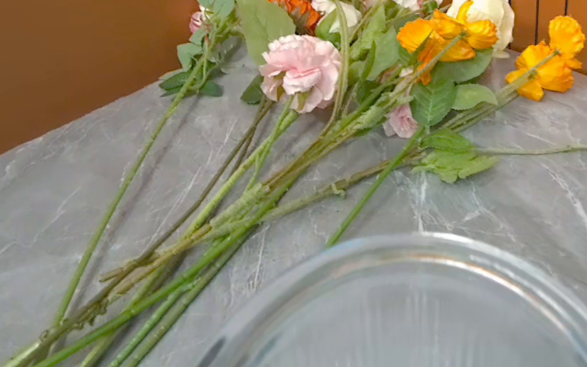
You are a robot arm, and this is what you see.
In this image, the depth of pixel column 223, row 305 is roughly 36.2 cm.
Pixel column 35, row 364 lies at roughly 35.5 cm from the camera.
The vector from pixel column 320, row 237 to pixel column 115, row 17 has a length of 42.9 cm.
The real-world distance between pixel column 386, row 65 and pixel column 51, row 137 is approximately 37.8 cm.
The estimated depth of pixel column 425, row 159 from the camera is 39.0 cm.
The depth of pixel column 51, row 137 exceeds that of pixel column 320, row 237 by 21.9 cm.
